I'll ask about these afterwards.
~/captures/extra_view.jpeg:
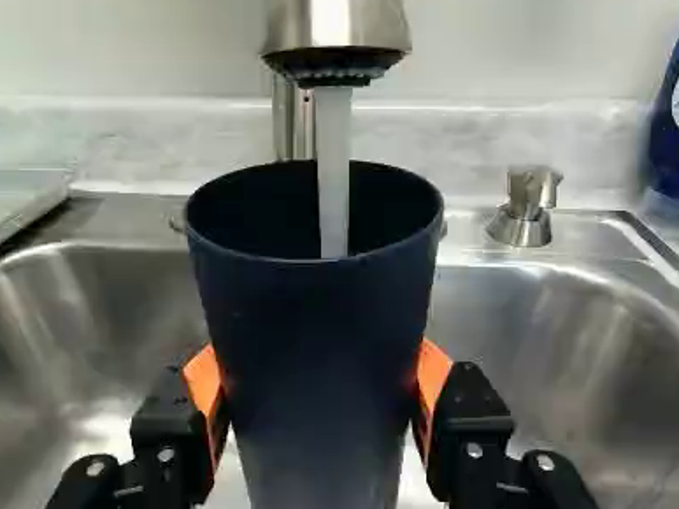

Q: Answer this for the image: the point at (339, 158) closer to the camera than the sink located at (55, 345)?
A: yes
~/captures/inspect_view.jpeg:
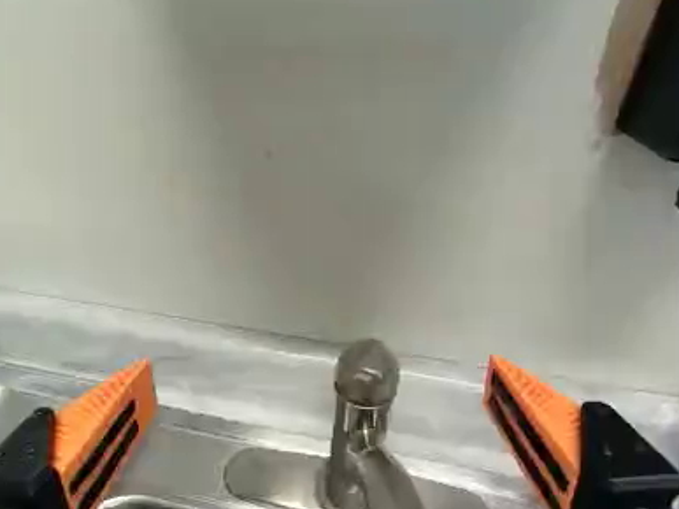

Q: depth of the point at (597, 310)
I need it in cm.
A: 38.0 centimeters
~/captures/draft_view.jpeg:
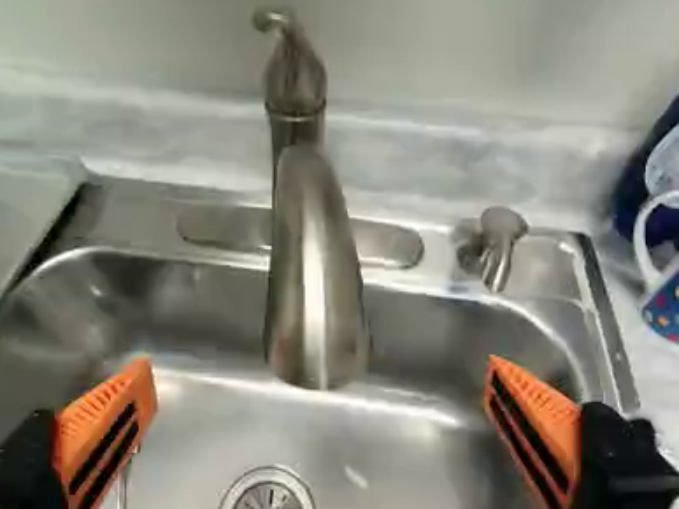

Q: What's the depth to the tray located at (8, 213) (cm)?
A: 44.5 centimeters
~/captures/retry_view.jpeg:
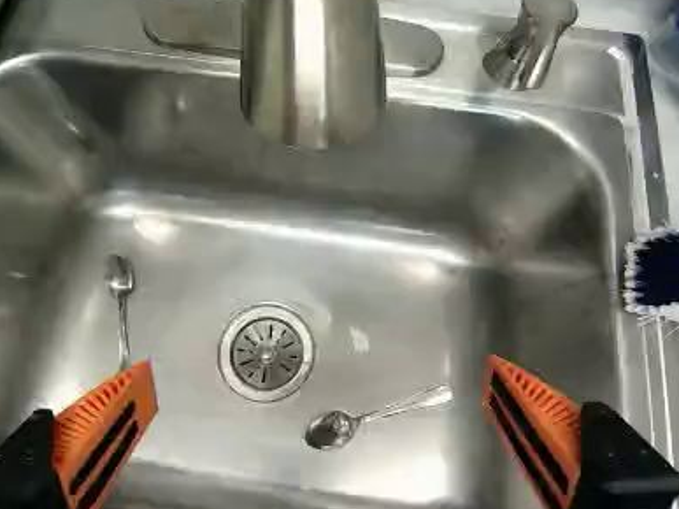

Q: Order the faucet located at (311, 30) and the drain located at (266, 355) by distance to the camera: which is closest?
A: the faucet
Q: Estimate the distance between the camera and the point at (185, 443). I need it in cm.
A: 45.7 centimeters
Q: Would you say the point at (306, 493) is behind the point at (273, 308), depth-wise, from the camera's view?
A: no
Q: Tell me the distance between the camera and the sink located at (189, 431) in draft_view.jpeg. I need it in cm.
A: 51.8 centimeters
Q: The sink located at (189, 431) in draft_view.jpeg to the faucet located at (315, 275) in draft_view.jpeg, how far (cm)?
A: 44.1 centimeters
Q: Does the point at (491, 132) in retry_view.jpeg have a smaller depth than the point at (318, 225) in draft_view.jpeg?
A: no
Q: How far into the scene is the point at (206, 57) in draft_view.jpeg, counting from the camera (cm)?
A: 41.7 centimeters
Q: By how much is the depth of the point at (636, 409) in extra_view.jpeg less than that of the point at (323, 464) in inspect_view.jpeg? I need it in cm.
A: 11.1 centimeters
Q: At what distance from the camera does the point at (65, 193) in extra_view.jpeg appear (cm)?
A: 42.3 centimeters
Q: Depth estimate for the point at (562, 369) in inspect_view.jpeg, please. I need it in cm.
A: 42.2 centimeters
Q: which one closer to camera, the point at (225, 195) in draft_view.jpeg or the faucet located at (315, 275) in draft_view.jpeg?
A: the faucet located at (315, 275) in draft_view.jpeg
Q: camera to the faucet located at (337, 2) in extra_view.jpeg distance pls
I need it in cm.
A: 13.0 centimeters
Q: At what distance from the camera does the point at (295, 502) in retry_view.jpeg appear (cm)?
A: 43.1 centimeters
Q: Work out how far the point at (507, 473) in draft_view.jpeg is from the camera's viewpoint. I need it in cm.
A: 45.6 centimeters
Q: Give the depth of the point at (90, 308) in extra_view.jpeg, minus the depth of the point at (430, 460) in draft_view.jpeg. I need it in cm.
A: -12.0 centimeters
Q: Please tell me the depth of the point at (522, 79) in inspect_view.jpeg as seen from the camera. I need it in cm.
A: 29.7 centimeters
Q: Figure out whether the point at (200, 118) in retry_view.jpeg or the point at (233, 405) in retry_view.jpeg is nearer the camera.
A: the point at (200, 118) in retry_view.jpeg
